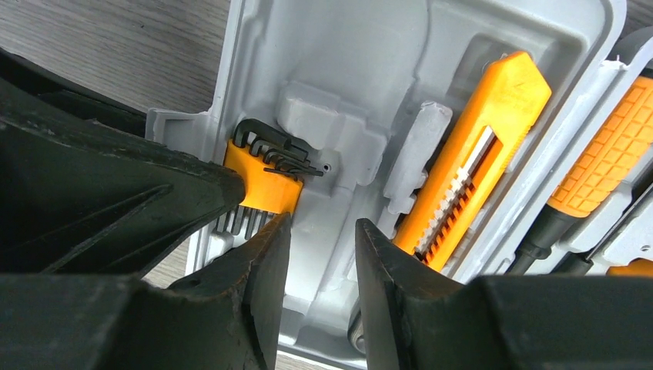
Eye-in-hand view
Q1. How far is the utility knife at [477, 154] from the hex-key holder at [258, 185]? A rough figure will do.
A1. 9 centimeters or so.

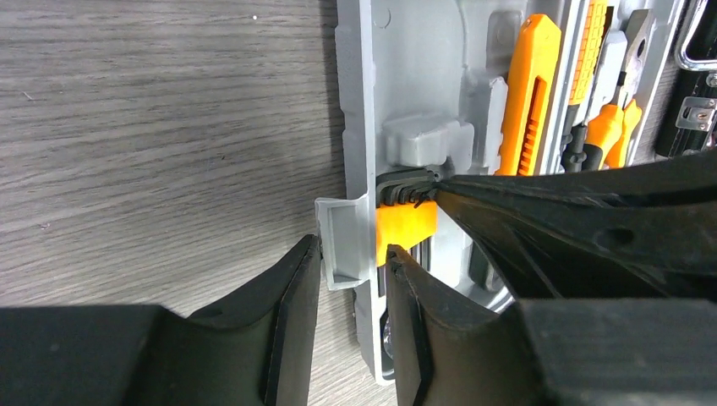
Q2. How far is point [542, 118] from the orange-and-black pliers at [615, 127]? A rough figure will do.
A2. 9 centimeters or so.

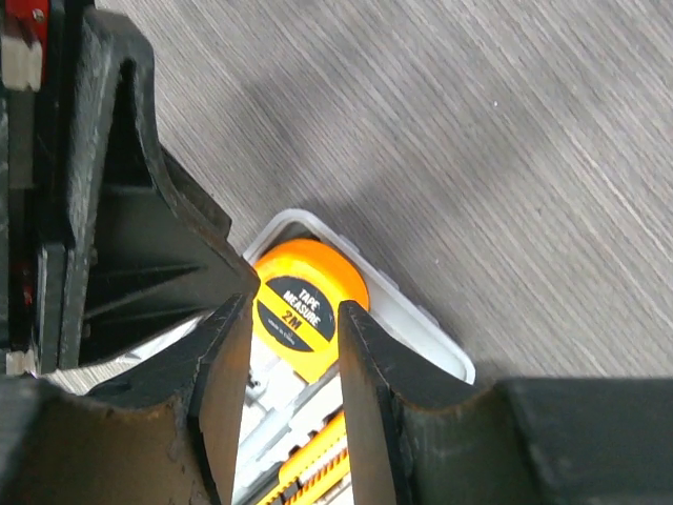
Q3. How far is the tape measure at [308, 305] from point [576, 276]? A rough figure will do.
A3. 13 centimeters or so.

